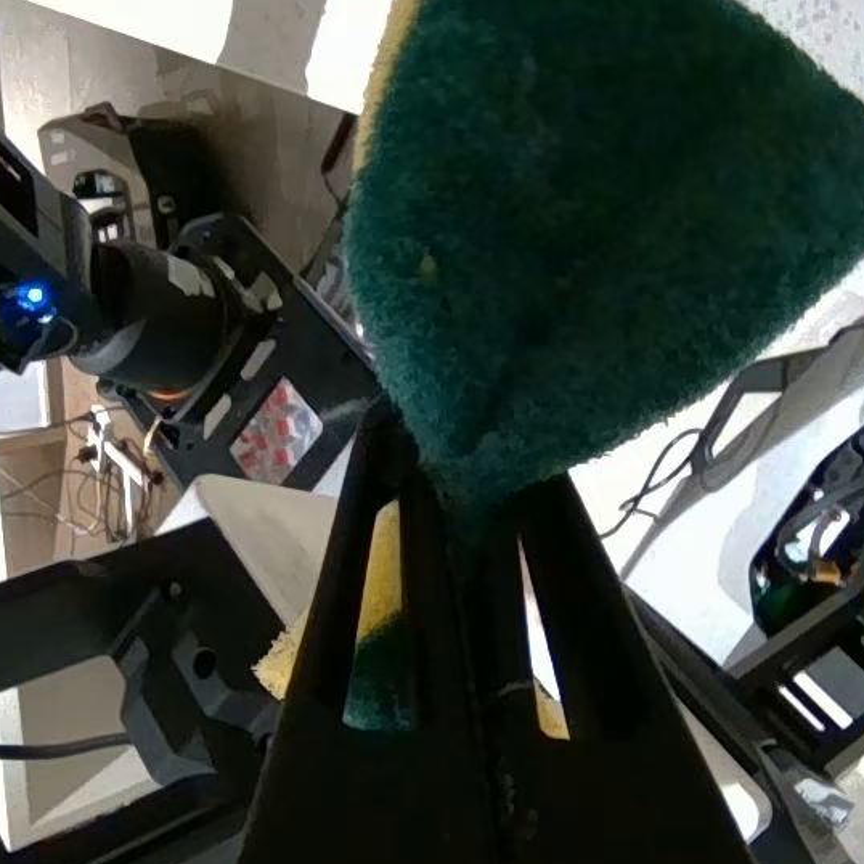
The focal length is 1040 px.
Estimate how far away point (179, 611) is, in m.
0.305
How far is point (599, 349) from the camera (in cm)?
10.1
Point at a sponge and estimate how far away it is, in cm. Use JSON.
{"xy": [588, 172], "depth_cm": 9.8}
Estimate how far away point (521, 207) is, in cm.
9.9
